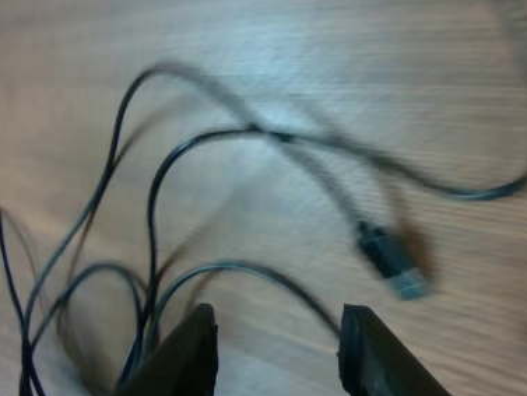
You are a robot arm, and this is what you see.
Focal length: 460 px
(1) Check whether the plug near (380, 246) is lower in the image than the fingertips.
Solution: No
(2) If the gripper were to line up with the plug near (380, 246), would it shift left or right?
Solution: Right
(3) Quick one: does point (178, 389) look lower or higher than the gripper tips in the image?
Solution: Lower
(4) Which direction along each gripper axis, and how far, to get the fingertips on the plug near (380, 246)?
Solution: Right by 3.6 cm; down by 3.1 cm; forward by 7.2 cm
